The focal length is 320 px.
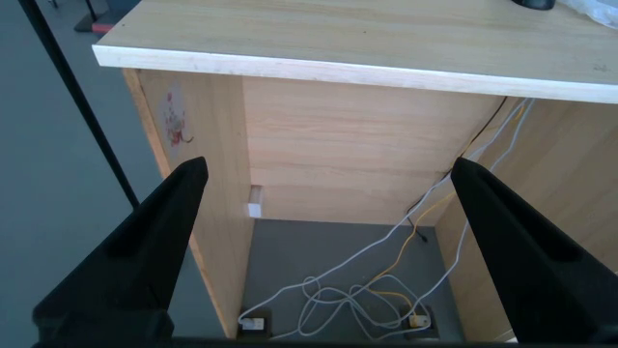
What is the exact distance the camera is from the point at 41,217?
3.840ft

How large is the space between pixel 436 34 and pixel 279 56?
178mm

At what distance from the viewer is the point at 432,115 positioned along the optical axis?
908 millimetres

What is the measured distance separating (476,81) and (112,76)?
190.0cm

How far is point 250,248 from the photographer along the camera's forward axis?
1.19 metres

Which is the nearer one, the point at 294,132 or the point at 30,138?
the point at 294,132

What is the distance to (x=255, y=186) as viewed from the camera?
1129 millimetres

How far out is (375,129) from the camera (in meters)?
0.95

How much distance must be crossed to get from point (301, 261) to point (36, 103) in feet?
4.81

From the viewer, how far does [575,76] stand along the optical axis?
29.6 centimetres

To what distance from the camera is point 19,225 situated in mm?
1144

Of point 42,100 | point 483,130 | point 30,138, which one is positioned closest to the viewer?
point 483,130

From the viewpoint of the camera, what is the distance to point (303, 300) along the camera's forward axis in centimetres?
109.2

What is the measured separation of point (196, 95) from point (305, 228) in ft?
2.76

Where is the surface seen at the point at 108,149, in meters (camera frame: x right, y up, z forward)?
(-0.503, 0.090, 0.811)

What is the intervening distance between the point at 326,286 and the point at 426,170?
1.714 ft

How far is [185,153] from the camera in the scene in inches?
17.61

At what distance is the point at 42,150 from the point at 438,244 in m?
1.68

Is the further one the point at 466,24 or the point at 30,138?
the point at 30,138

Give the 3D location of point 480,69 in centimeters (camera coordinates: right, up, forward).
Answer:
(15.7, 10.5, 28.9)

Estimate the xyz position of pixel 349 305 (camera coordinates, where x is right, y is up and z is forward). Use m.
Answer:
(0.142, -0.412, 1.092)

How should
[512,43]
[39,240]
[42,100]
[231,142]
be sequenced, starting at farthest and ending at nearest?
1. [42,100]
2. [39,240]
3. [231,142]
4. [512,43]

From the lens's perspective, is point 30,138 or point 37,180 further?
point 30,138
